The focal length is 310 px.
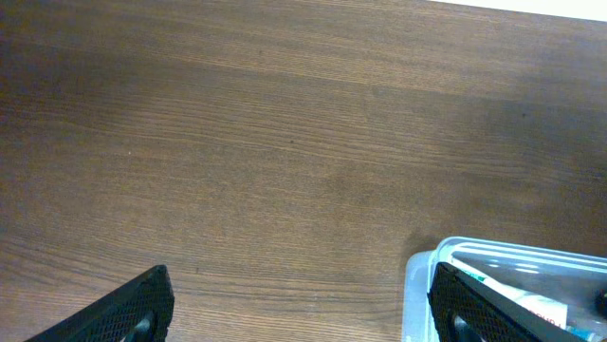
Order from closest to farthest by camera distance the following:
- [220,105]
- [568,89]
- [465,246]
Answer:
1. [465,246]
2. [220,105]
3. [568,89]

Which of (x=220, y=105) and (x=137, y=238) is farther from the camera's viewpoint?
(x=220, y=105)

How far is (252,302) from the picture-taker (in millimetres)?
314

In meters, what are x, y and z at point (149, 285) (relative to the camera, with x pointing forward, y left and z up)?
(0.083, 0.042, -0.031)

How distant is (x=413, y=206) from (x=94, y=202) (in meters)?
0.356

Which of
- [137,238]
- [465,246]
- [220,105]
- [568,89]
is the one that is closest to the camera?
[465,246]

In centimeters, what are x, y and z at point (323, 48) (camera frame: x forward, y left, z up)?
(40.5, -2.6, 16.2)

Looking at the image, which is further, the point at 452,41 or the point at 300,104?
the point at 452,41

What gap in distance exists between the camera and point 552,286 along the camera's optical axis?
1.085ft

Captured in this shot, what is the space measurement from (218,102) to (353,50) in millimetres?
188

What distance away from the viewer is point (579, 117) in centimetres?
39.4

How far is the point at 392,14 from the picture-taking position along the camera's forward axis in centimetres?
42.6

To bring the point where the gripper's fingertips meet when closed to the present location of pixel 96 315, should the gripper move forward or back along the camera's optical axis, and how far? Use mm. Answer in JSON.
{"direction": "back", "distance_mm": 31}

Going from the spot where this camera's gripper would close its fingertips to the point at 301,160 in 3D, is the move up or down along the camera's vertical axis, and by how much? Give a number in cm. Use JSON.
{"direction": "up", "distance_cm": 4.7}

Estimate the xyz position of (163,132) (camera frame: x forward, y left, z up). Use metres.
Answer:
(0.362, 0.166, 0.046)

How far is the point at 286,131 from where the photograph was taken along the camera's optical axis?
37.0 cm

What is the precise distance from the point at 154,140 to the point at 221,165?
86 mm

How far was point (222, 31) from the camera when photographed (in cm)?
40.6

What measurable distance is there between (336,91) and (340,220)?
16.2cm

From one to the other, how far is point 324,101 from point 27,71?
369 mm

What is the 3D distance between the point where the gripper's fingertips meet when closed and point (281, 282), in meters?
0.241

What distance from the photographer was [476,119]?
15.21 inches

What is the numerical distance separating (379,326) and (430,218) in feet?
0.422

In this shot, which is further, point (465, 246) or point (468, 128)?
point (468, 128)

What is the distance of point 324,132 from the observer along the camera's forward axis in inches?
14.62

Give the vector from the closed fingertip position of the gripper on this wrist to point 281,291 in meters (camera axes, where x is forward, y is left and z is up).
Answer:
(0.223, 0.023, -0.090)

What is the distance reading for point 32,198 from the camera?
1.093 ft
